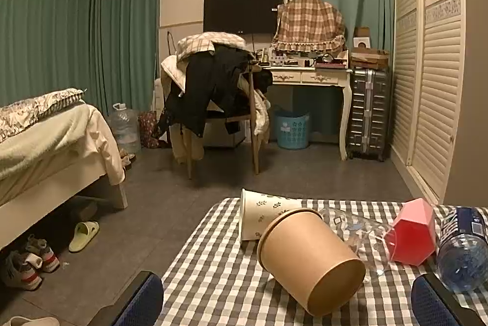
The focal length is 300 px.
Which vertical edge of the picture, left or right, is furthest from the brown paper cup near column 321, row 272?
Answer:
left
Suppose someone pokes the brown paper cup so it slides left in the picture; does it go toward the centre or away from the centre of the frame?
Answer:
toward the centre
